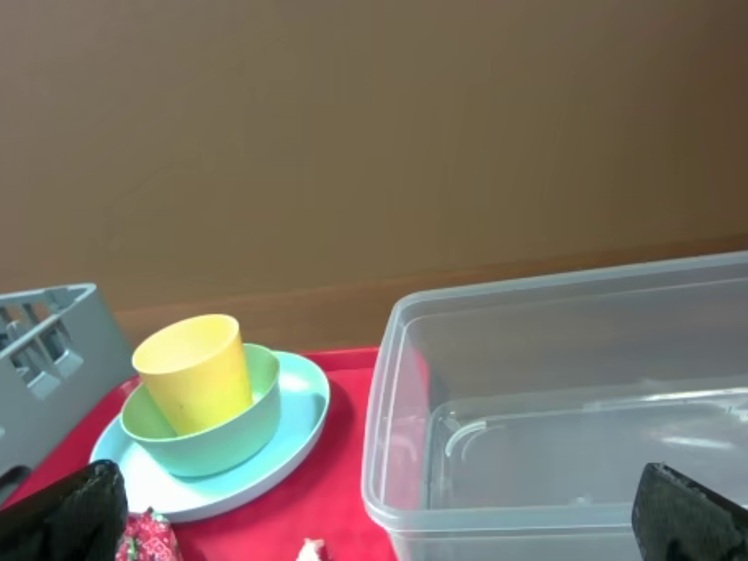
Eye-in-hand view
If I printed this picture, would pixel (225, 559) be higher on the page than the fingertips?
No.

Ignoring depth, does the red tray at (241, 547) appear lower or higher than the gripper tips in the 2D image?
Lower.

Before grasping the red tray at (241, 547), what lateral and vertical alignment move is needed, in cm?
Left: 8.4 centimeters; down: 19.8 centimeters.

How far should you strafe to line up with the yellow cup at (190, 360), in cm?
Left: 13.0 centimeters.

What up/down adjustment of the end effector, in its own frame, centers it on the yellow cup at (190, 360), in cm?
Down: 12.1 centimeters.

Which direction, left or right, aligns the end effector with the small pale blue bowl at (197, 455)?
Left.

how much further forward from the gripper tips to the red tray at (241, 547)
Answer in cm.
15.2 centimeters.

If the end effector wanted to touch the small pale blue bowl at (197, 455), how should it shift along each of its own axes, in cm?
Left: 12.3 centimeters; down: 17.3 centimeters; forward: 20.2 centimeters.

